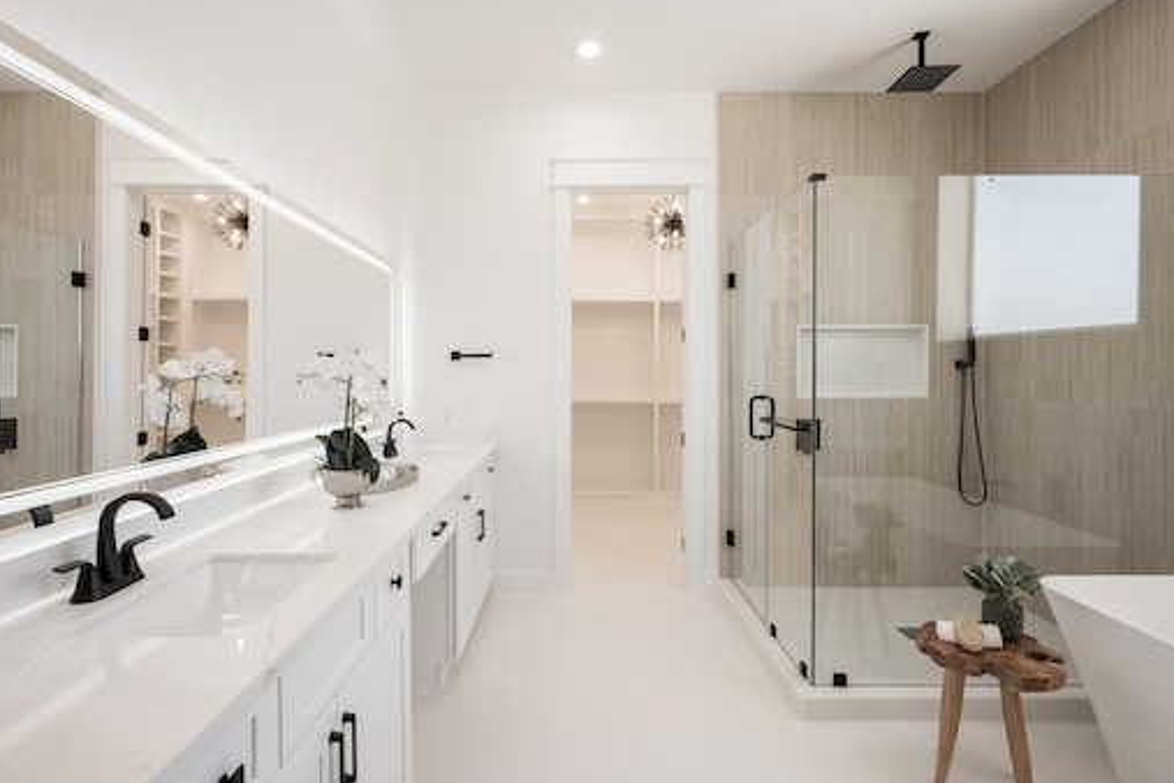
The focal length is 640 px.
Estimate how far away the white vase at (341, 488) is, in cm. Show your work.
Edges: (319, 484), (371, 484)
Actual span ≈ 15.5 cm
Span in the image = 371 - 319 = 52 px
Distance from the camera = focal length × actual span / span in the image = 640 × 15.5 / 52 = 190.8 cm
